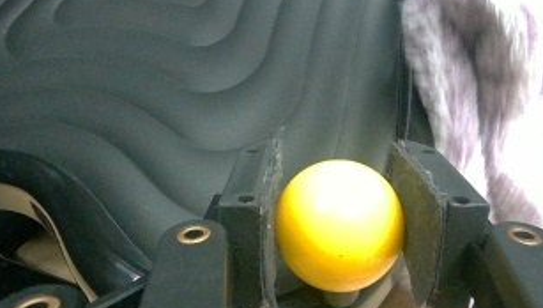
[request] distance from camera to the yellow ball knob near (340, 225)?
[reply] Approximately 3.2 in.
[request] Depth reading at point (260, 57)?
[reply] Approximately 7.3 in.
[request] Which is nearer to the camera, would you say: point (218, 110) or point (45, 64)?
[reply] Point (218, 110).
